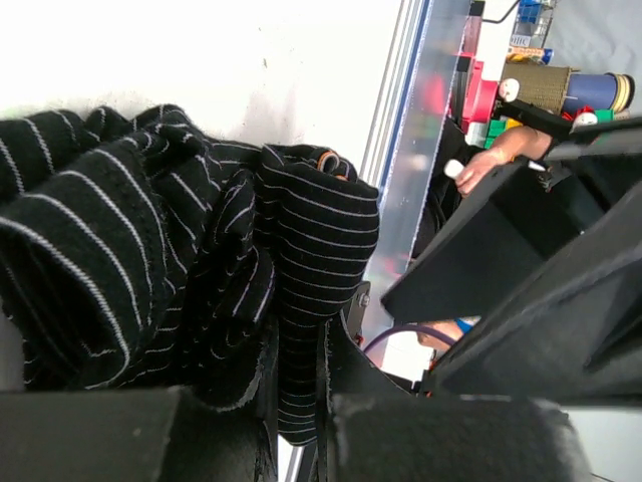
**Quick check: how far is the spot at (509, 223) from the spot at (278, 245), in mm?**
The distance is about 92mm.

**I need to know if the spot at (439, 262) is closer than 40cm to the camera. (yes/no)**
Yes.

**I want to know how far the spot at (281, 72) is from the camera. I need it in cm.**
The camera is 13.8cm from the spot at (281, 72).

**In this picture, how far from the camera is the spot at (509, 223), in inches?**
I'd say 5.9in.

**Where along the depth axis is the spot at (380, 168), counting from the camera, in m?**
The camera is 0.332m from the spot at (380, 168).

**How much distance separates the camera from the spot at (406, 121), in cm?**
39.1cm or so.

